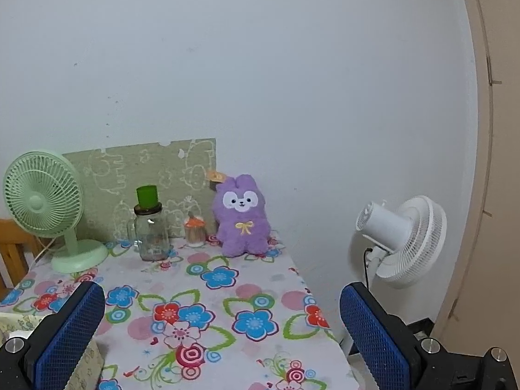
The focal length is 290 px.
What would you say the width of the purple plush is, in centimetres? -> 12.5 centimeters
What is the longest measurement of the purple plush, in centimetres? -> 20.3 centimeters
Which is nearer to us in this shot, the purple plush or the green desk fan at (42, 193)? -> The green desk fan
